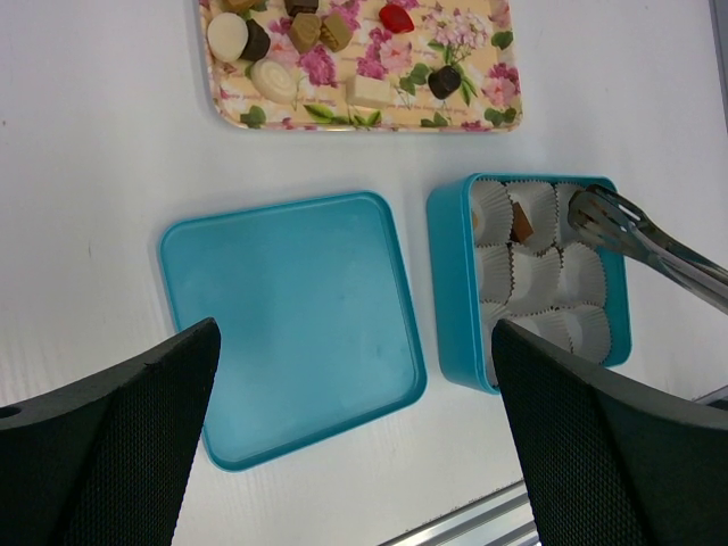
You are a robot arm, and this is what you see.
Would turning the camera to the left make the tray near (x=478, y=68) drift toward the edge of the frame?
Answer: yes
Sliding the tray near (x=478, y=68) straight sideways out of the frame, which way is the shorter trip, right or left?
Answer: right
